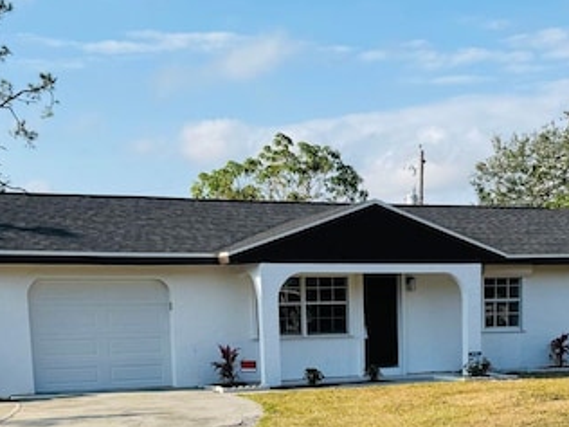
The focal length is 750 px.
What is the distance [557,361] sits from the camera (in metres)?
16.4

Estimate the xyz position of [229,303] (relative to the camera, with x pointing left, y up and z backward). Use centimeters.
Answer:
(109, -181, -1500)

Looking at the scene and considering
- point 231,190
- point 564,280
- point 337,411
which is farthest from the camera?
point 231,190

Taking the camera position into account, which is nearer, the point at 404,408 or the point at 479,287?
the point at 404,408

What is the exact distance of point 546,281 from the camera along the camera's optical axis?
1678 centimetres

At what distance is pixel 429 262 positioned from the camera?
15.0 metres

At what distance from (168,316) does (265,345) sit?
2096mm

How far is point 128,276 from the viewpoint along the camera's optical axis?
14571mm

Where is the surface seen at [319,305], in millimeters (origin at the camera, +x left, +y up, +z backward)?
(-726, -1890, -15264)

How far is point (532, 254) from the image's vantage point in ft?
53.2

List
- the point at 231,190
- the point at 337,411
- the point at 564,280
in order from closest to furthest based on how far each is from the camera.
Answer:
the point at 337,411, the point at 564,280, the point at 231,190

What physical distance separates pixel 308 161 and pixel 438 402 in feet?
92.9

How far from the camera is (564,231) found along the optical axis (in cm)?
1829

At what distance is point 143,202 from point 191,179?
2131 centimetres

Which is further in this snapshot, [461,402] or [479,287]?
[479,287]

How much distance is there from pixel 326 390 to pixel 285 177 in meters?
25.8

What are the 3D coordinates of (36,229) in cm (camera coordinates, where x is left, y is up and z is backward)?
(465, -34, -1463)

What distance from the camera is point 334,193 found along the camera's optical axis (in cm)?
3951

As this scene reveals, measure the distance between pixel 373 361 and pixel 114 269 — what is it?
5590 mm

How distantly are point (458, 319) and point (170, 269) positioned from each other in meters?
6.34

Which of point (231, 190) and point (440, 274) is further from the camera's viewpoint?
point (231, 190)

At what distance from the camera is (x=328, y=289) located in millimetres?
15311

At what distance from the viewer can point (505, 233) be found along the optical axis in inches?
698
